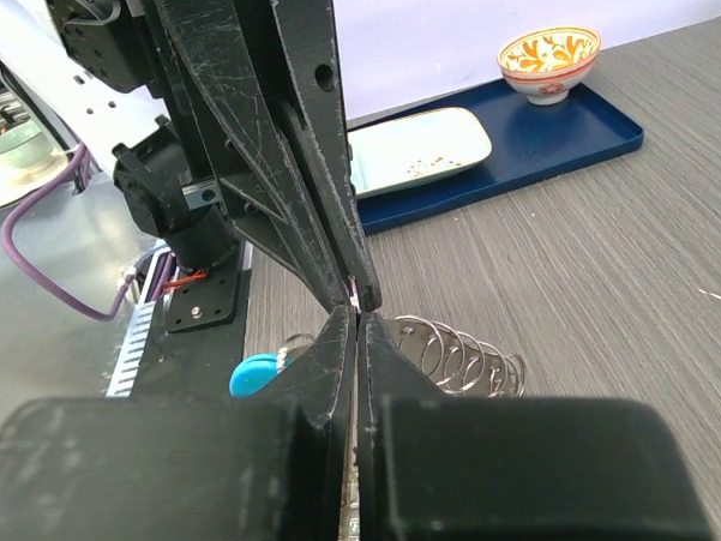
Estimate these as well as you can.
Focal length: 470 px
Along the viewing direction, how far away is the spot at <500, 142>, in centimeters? Roughly 53.3 cm from the viewpoint.
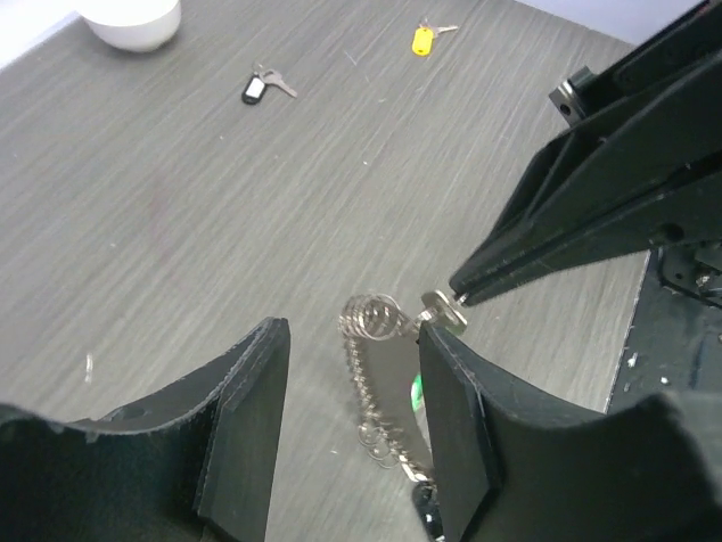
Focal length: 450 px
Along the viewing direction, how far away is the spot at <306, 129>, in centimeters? Roughly 47.7 cm from the viewpoint.
